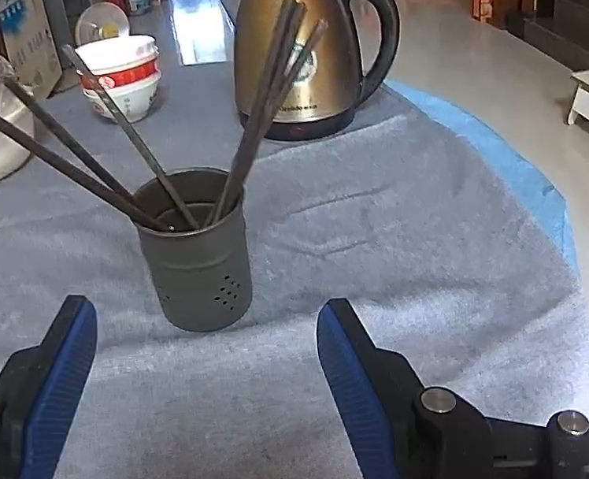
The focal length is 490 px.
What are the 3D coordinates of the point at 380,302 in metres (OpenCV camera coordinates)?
(0.067, 0.049, 0.370)

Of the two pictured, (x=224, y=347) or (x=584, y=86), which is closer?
(x=224, y=347)

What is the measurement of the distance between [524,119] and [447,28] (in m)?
1.259

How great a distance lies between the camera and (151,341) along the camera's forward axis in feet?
1.156

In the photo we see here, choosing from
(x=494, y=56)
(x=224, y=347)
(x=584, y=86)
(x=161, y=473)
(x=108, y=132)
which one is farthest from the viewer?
(x=494, y=56)

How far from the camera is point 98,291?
0.394 m

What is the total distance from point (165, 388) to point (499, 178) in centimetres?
37.8

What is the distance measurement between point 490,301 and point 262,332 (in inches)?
7.19

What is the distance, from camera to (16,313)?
0.370m

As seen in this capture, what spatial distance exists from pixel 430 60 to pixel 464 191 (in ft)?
7.013

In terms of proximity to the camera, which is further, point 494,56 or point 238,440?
point 494,56

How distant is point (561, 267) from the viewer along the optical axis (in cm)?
37.9

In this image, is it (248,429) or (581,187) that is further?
(581,187)

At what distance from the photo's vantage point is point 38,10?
2110 millimetres

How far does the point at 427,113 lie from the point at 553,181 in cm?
111.7

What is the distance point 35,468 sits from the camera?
0.070 m

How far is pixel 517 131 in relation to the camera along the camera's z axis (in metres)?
1.749

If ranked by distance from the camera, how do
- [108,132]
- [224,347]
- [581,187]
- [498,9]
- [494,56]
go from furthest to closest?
[498,9] → [494,56] → [581,187] → [108,132] → [224,347]

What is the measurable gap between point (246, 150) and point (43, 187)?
0.341m

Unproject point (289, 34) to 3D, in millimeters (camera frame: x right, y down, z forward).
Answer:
(0, -126, 281)

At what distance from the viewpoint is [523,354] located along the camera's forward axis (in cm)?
32.6

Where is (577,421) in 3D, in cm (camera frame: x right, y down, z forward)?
(5.8, 3.7, 8.0)

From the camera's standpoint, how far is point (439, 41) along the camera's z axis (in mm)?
2580
